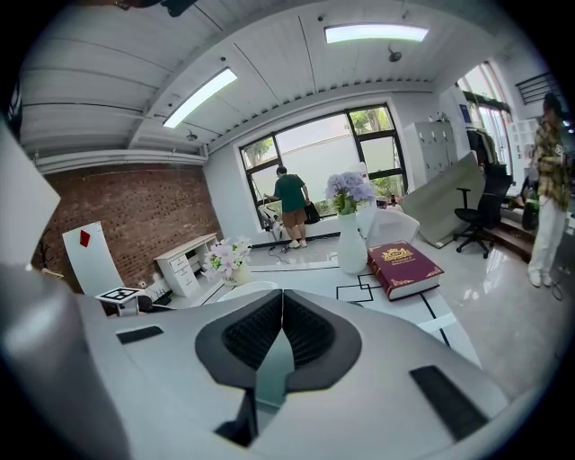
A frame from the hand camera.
**Question:** How much extra distance from the camera does the point at column 213, row 154 have compared with the point at column 296, row 209 (m)? A rough figure will do.
**Answer:** 0.6

**Question:** How much extra distance from the camera does the point at column 213, row 208 have compared with the point at column 325, row 210 (m)? A rough figure will do.
**Answer:** 0.5

**Question:** What's the 3D distance the point at column 296, row 209 to the point at column 213, row 154 (m)? A rough figure will do.
**Answer:** 2.7

**Question:** Say the depth of the point at column 343, row 119. Measure in m. A rough figure will do.
**Answer:** 2.3

**Question:** In this picture, how far from the camera is the point at column 270, row 228 (m)? A rough figure will do.
**Answer:** 3.2

**Question:** distance camera the point at column 275, row 121
Measure in m. A rough figure will do.
**Answer:** 2.5

**Question:** What distance separates the point at column 343, row 119 from the point at column 275, row 121 (m)? A rough figure will do.
**Answer:** 1.5

